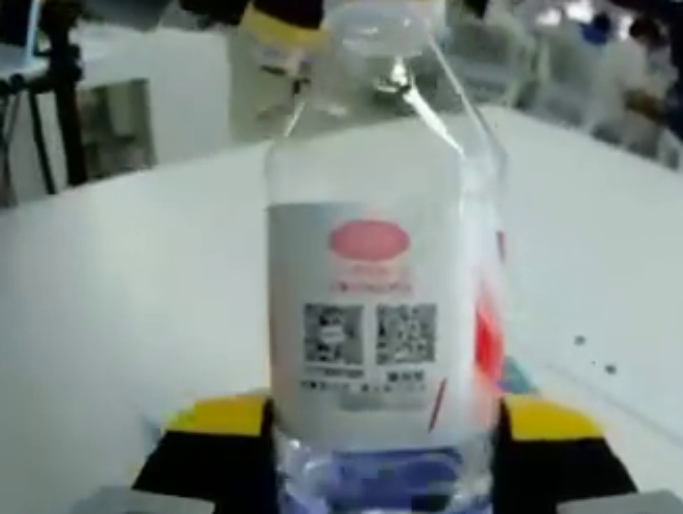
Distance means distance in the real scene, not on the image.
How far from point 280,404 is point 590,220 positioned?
1.544ft

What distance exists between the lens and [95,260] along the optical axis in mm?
350

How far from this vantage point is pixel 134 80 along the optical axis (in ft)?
5.259

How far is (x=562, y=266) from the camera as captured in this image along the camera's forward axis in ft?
1.218

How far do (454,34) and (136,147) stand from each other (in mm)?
2108

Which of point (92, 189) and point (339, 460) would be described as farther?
point (92, 189)

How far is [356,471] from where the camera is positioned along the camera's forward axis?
0.083 metres

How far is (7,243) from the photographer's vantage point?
0.357m

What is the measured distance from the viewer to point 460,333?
8.0cm

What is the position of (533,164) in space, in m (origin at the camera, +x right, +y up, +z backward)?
(0.281, 0.133, -0.596)

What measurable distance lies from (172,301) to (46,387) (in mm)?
118

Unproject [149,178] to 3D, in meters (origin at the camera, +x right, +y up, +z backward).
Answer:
(-0.233, 0.088, -0.493)

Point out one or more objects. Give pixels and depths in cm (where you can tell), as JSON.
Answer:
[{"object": "clear plastic water bottle", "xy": [383, 322]}, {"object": "white table", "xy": [69, 322], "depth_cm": 28.3}]

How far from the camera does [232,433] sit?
0.297ft

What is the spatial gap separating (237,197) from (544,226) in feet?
1.079

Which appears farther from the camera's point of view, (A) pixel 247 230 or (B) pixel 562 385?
(A) pixel 247 230

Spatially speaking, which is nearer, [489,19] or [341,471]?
[341,471]

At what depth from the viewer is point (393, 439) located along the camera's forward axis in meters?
0.081
